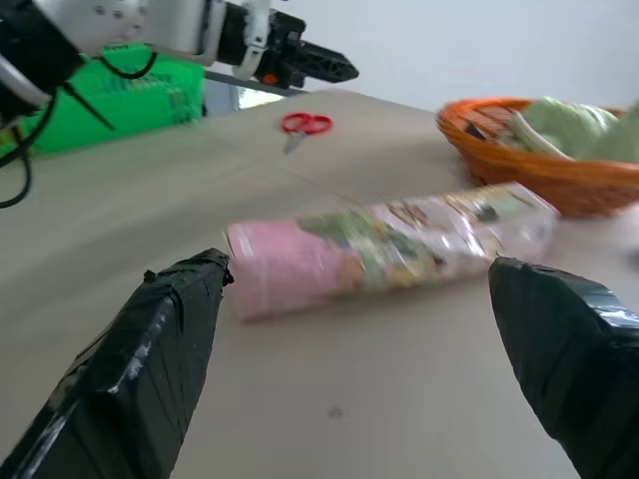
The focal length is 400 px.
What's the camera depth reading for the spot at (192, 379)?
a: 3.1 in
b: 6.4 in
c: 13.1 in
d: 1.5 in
a
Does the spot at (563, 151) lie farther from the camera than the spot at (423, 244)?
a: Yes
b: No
a
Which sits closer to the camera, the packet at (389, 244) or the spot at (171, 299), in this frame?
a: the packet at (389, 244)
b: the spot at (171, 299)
b
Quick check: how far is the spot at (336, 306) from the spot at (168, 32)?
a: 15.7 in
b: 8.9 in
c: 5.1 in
b
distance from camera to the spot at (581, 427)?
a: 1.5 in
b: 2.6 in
b
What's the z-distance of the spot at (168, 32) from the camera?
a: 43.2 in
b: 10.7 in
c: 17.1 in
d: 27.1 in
b
